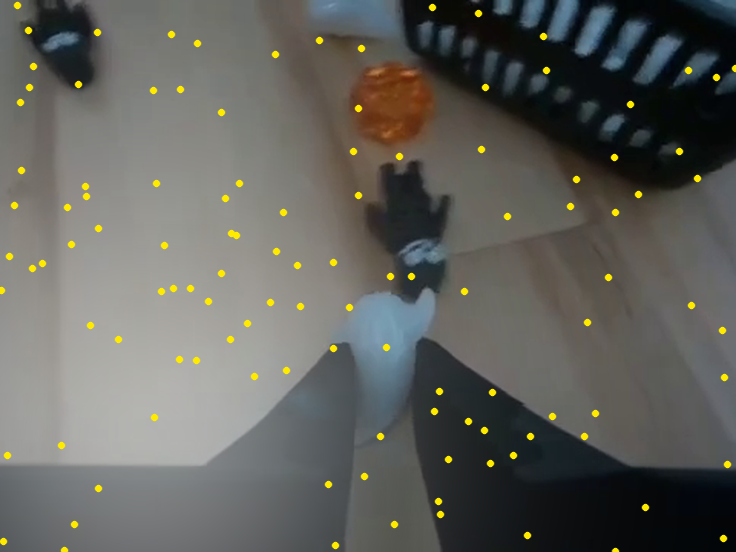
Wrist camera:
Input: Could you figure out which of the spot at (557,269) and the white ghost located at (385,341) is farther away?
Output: the spot at (557,269)
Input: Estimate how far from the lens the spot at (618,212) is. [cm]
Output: approximately 13.4 cm
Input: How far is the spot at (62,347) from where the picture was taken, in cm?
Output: approximately 11.0 cm
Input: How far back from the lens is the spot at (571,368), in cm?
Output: approximately 11.4 cm
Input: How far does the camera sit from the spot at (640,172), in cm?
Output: approximately 13.3 cm
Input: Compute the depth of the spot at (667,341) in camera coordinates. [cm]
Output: approximately 11.8 cm
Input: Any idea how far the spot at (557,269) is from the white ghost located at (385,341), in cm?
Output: approximately 5.0 cm
